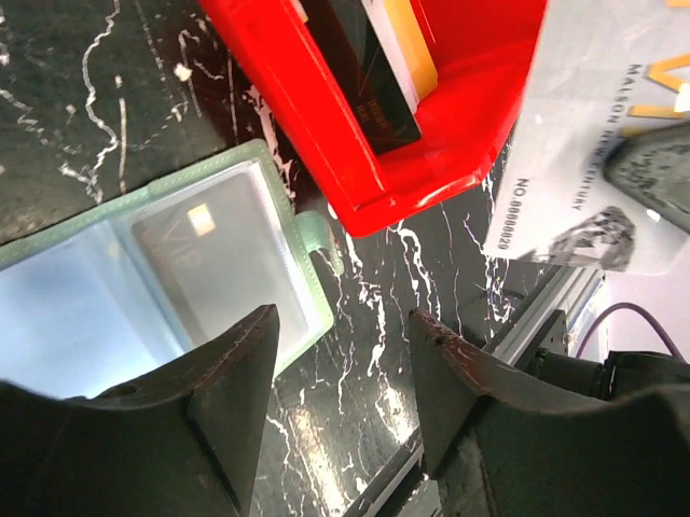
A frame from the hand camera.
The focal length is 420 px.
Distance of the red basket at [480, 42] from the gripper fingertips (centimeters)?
22.4 cm
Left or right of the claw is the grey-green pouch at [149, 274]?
left
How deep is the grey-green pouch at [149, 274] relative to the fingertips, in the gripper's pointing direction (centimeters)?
1.5 cm
